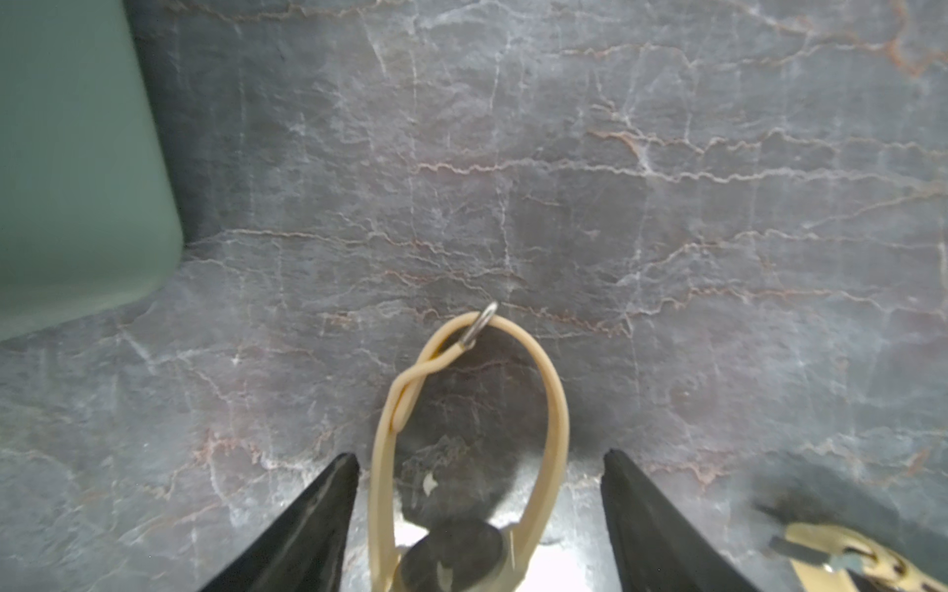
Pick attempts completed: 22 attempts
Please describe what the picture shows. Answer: A looped beige strap with a metal fastening and a dark rounded part lies between two gripper fingers on a grey veined surface, with part of a green object at the upper left and a yellowish item at the lower right.
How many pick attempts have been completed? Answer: 22 attempts
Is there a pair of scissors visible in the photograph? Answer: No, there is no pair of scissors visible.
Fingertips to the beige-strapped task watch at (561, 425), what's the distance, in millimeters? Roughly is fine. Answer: Approximately 28 millimeters.
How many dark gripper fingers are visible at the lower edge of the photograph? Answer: Two
